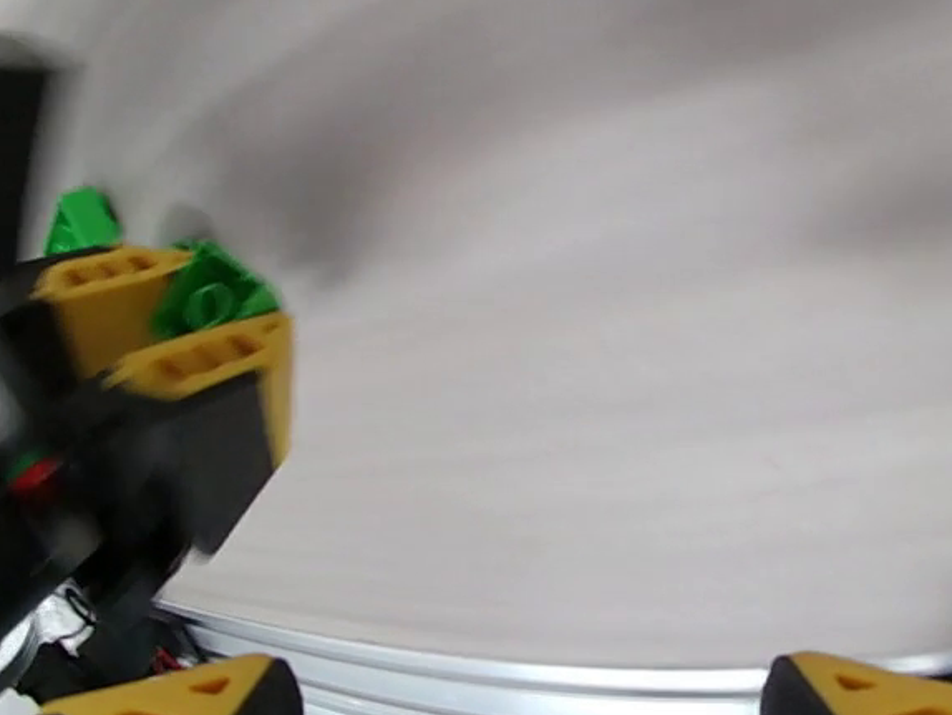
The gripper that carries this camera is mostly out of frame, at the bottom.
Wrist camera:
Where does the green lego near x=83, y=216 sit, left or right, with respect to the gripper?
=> Left
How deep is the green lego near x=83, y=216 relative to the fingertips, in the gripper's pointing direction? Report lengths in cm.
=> 19.6 cm
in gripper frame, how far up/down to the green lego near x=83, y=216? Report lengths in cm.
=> Up: 2.3 cm
